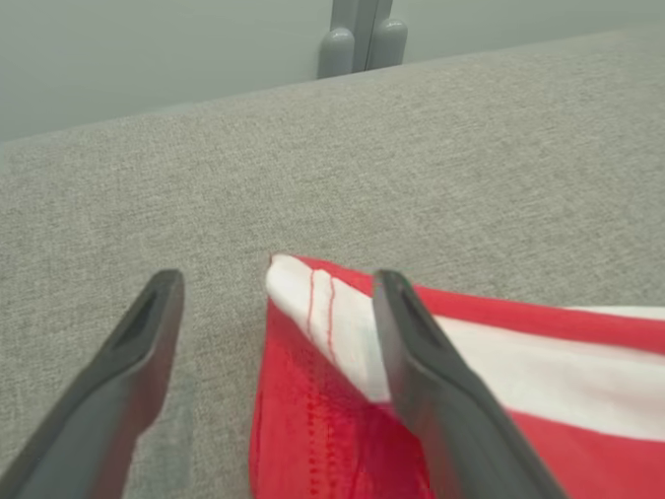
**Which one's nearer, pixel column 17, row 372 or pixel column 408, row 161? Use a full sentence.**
The nearer to the camera, of pixel column 17, row 372 and pixel column 408, row 161, is pixel column 17, row 372.

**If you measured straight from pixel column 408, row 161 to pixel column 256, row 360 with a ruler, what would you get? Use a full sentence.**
Taking depth into account, pixel column 408, row 161 and pixel column 256, row 360 are 11.3 centimetres apart.

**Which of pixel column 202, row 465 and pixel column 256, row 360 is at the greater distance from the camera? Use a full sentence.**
Checking pixel column 202, row 465 against pixel column 256, row 360, the farther from the camera turns out to be pixel column 256, row 360.

